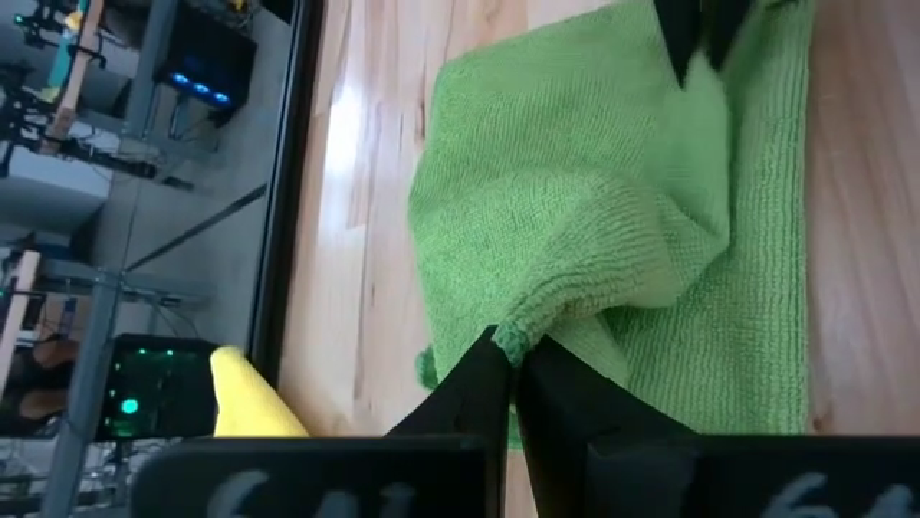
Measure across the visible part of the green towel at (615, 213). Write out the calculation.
Real size ≈ 15.9 cm
Edges: (410, 210), (802, 217)
Size in the image = √((802 - 410)² + (217 - 210)²) = 392 px
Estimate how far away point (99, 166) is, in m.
2.97
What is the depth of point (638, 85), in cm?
18.4
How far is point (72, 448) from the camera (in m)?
2.17
